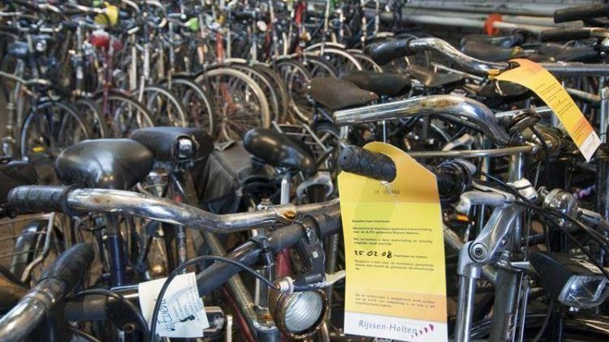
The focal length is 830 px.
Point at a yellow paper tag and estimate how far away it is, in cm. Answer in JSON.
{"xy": [555, 103], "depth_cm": 119.6}
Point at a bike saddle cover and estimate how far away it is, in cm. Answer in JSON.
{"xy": [105, 164], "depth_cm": 152.4}
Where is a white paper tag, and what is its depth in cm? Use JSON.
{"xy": [174, 306], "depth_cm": 113.1}
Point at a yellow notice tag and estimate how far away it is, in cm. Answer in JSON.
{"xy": [395, 254], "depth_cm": 111.1}
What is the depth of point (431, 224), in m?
1.08
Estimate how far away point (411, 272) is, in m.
1.10
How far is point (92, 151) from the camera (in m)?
1.56
